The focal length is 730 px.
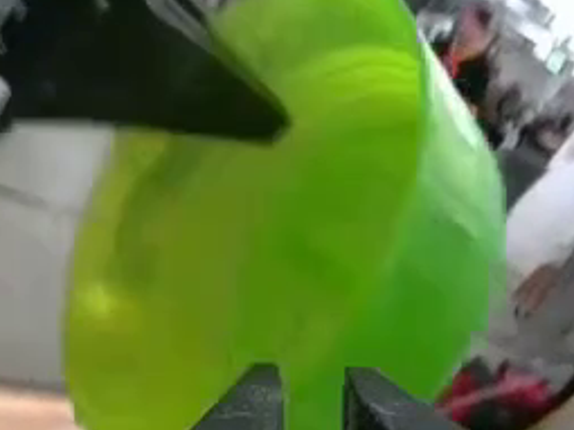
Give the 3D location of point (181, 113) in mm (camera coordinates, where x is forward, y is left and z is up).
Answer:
(201, 29, 27)

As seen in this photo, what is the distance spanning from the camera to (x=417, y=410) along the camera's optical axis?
0.086m

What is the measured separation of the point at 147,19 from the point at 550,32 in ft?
17.859

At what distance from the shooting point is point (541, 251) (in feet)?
17.036

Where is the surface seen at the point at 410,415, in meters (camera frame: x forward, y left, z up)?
(0.084, -0.014, -0.023)

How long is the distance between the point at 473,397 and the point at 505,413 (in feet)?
0.636

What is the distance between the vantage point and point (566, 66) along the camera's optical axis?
520.5 cm

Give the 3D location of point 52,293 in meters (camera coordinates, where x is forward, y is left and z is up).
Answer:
(2.444, 0.805, -0.271)

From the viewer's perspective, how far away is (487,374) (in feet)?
10.714

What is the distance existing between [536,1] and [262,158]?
5.398 meters

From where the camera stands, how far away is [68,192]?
10.284ft

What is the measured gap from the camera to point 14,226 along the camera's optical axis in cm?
265.5

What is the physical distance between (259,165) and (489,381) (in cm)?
320.6

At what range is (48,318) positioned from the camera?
232.4 cm

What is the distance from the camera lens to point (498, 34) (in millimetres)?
5207

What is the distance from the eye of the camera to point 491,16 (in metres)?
5.188
